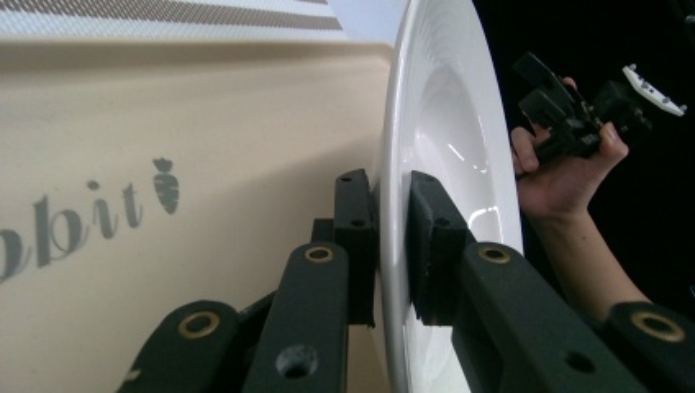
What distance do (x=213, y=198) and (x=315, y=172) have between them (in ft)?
0.202

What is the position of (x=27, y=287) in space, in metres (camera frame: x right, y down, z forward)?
(-0.078, 0.022, 0.086)

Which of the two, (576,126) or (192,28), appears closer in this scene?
(192,28)

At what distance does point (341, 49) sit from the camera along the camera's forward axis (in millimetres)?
242

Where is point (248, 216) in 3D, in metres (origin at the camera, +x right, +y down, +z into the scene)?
(-0.039, 0.008, 0.142)

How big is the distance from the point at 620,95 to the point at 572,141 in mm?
86

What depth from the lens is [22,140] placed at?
9.6cm

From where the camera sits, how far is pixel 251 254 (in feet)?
0.448

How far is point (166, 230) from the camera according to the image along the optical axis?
0.381 feet

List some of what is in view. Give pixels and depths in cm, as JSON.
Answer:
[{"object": "tray", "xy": [164, 105], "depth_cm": 13.2}, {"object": "plate", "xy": [446, 123], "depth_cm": 20.6}]

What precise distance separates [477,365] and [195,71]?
0.146 metres

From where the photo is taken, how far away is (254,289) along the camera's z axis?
0.432 ft

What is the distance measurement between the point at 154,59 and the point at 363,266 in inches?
4.42

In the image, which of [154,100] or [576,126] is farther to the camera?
[576,126]

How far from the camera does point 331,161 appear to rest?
19.7 centimetres

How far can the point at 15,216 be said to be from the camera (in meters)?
0.089

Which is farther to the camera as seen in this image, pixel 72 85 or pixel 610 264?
pixel 610 264

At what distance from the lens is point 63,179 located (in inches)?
3.92
